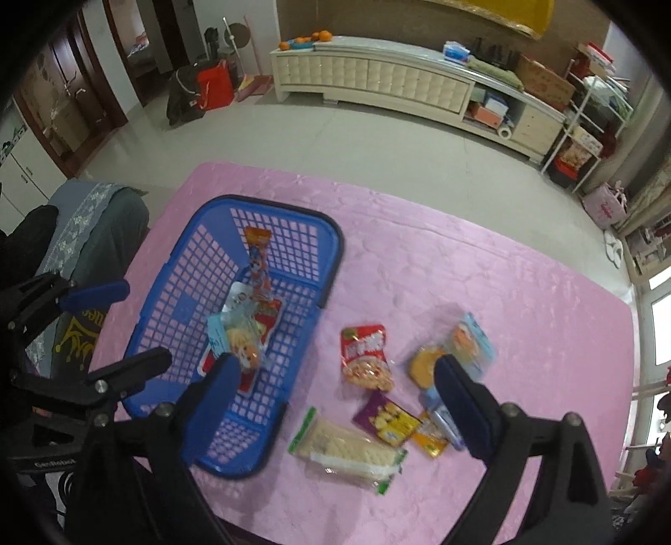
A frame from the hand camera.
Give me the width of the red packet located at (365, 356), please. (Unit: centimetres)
roughly 5.6 cm
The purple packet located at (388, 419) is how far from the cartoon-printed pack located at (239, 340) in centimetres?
roughly 19.7 cm
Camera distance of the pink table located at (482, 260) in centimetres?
roughly 36.8 cm
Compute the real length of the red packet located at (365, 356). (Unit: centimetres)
roughly 8.2 cm
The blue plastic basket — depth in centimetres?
roughly 24.8 cm
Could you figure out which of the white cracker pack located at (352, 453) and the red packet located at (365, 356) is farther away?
the red packet
